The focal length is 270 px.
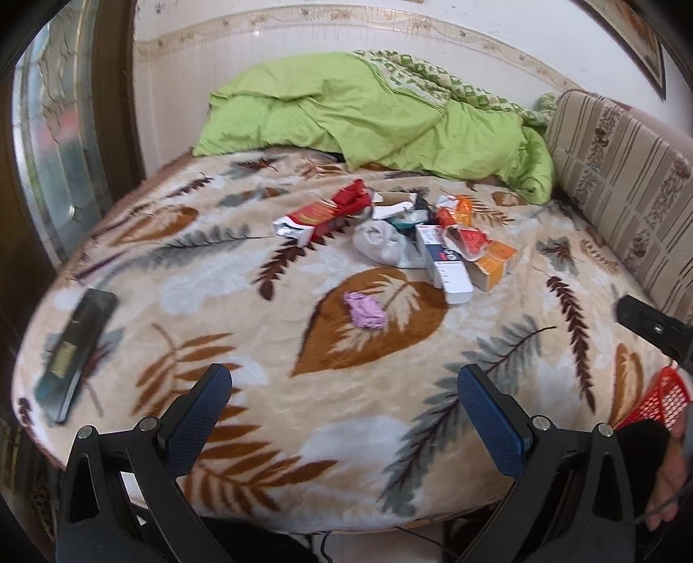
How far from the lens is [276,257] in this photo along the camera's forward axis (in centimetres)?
30.0

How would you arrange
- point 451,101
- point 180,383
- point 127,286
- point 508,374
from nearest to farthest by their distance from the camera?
point 180,383 → point 508,374 → point 127,286 → point 451,101

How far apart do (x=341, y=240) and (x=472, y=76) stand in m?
0.993

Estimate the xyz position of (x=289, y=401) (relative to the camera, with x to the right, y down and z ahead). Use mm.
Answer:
(-40, 80, 175)

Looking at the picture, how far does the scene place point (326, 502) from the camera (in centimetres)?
13.1

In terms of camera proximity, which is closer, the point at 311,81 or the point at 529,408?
the point at 529,408

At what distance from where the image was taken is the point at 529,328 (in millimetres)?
240

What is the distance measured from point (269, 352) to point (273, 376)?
0.022 m

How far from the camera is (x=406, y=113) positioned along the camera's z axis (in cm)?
57.1

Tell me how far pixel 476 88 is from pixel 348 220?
2.528ft

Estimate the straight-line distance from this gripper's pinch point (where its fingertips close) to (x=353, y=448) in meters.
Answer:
0.078

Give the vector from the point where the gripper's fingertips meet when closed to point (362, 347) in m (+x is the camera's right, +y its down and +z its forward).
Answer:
(0.014, 0.014, 0.084)

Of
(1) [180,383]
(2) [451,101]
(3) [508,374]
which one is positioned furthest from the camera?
(2) [451,101]

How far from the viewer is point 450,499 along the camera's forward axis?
13.3 centimetres

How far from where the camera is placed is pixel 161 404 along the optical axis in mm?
155

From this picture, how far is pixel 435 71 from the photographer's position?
631 millimetres

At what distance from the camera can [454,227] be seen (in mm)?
290

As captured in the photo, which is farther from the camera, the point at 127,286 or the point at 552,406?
the point at 127,286

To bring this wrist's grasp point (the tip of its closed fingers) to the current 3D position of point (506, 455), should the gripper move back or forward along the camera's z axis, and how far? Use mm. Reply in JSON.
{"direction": "back", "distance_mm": 71}

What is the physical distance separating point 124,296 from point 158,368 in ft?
0.397

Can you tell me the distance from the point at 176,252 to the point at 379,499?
339mm

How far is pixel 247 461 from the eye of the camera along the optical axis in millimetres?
141

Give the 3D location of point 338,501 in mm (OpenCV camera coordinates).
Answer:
(-5, 138, 132)

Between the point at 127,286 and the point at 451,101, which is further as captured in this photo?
the point at 451,101

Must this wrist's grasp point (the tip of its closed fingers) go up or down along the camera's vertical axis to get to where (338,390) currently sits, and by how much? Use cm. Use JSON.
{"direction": "down", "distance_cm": 4.0}

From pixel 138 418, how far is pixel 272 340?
0.135 meters

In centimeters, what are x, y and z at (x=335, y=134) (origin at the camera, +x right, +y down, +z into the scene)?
(-2.3, -35.4, 54.0)
